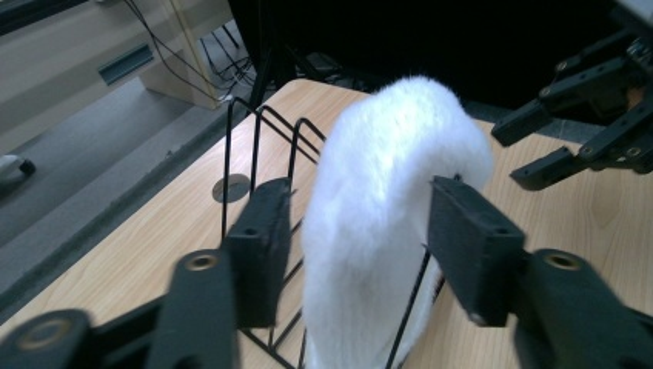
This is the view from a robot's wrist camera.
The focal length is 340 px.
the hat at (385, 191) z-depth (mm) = 138
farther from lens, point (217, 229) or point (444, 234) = point (217, 229)
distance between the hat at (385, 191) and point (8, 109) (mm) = 1307
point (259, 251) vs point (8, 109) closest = point (259, 251)
